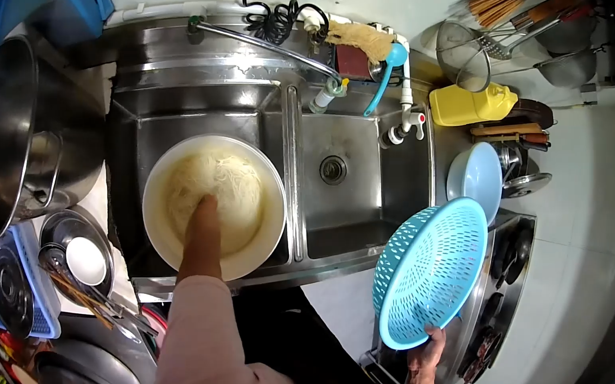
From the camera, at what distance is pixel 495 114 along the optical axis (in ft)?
1.83

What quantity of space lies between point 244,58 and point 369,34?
0.30 m

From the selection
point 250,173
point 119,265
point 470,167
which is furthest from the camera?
point 470,167

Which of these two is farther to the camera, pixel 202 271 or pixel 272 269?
pixel 272 269

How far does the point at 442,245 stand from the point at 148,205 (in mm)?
640

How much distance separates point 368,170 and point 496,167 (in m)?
0.56

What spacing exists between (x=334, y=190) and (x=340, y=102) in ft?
1.20

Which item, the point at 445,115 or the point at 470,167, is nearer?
the point at 445,115

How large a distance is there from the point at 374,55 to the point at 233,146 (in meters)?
0.42

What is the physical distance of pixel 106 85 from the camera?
15.58 inches

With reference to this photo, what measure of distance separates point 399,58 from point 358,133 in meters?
0.50

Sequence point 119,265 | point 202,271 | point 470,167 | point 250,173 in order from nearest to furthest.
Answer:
point 202,271 < point 119,265 < point 250,173 < point 470,167

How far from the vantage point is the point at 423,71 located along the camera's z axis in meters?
0.73

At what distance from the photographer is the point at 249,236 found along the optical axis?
618 millimetres

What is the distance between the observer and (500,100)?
49.2 cm

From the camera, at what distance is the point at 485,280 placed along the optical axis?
105.0 cm

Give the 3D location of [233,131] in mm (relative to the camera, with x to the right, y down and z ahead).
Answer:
(-250, -204, 784)

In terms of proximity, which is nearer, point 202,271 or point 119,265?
point 202,271

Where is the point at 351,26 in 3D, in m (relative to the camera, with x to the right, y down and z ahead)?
(0.087, -0.317, 0.388)

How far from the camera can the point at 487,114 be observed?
0.55 m

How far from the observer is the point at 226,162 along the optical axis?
0.62 m

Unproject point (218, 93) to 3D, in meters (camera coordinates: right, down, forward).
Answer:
(-0.299, -0.332, 0.745)

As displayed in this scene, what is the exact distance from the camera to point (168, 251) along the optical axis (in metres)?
0.45
